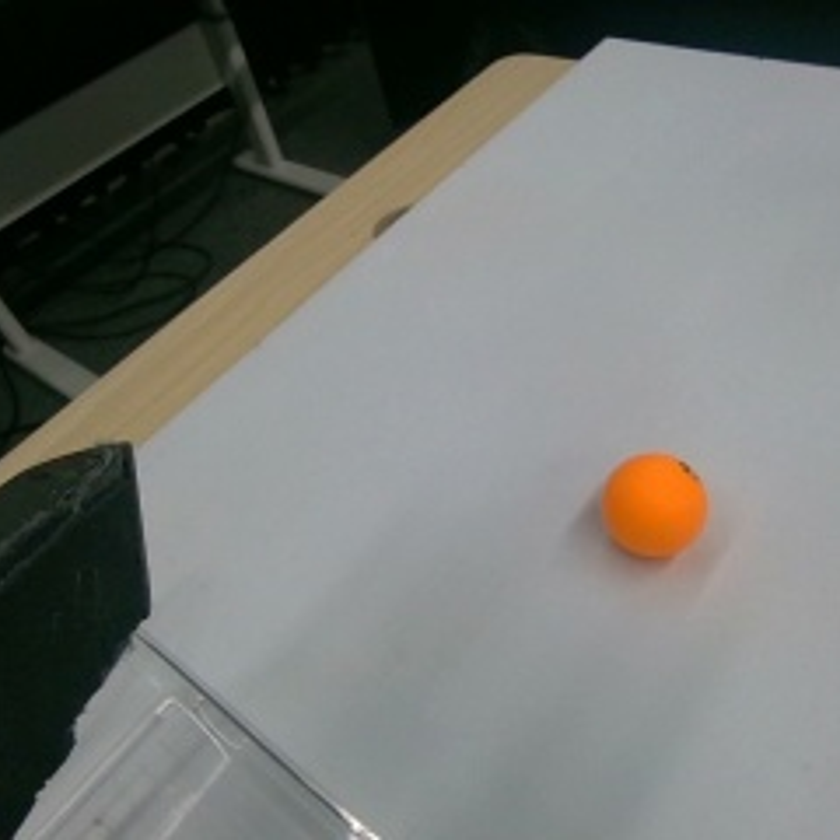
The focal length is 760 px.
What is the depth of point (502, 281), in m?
0.45
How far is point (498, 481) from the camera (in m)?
0.35
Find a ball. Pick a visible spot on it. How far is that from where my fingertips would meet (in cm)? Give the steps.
Where the fingertips would meet: pixel (512, 470), depth ≈ 11.4 cm
Ball: pixel (652, 505), depth ≈ 28.5 cm
Ahead = object depth - fingertip depth = 28.5 - 11.4 = 17.1 cm
Right of the fingertips ≈ 6.7 cm
Down from the fingertips ≈ 2.5 cm
Straight-line distance = √(ahead² + right² + down²) = √(17.1² + 6.7² + 2.5²) = 18.5 cm
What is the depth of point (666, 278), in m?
0.42
